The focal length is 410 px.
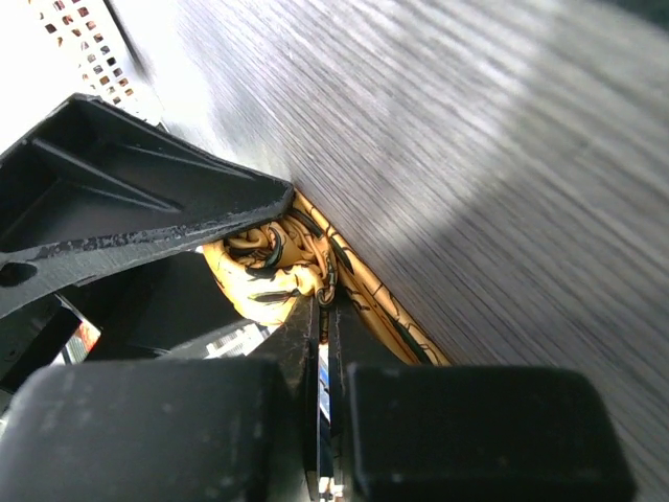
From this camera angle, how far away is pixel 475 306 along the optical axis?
0.080 metres

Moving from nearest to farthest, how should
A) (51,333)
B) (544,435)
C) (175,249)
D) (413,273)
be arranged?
1. (544,435)
2. (413,273)
3. (175,249)
4. (51,333)

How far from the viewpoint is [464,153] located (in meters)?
0.059

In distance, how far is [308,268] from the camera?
13.0 cm

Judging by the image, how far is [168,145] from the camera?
0.465 ft

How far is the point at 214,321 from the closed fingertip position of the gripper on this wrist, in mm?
58

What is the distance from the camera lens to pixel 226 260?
0.139 m

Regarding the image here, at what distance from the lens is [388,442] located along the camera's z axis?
3.1cm

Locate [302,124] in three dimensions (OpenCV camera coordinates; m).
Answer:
(-0.009, -0.033, 0.108)

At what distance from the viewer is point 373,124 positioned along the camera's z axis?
0.252 ft

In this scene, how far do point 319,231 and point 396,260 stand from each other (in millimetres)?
40

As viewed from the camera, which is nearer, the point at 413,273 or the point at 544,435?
the point at 544,435

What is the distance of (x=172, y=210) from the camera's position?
0.131m

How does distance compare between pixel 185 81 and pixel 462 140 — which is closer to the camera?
pixel 462 140

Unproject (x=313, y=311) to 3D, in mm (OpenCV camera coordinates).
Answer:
(-7, 17, 118)

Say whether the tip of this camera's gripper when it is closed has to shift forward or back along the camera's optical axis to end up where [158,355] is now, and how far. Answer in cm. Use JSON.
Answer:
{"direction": "forward", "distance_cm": 2.2}

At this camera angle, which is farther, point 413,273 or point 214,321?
point 214,321

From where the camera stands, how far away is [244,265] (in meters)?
0.138

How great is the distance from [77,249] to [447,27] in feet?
0.368

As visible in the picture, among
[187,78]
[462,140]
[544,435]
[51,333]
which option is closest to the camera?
[544,435]

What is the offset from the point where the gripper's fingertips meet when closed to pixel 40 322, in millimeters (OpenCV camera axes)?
(-114, 10, 10)

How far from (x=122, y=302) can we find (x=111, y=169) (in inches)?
2.87

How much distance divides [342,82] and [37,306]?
0.490ft

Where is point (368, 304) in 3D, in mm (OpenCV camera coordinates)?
(10, 16, 124)

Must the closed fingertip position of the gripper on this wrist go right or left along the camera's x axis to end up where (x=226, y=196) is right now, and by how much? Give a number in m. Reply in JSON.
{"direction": "left", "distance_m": 0.033}

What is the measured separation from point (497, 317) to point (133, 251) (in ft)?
0.339

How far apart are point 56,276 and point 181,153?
5.5 cm
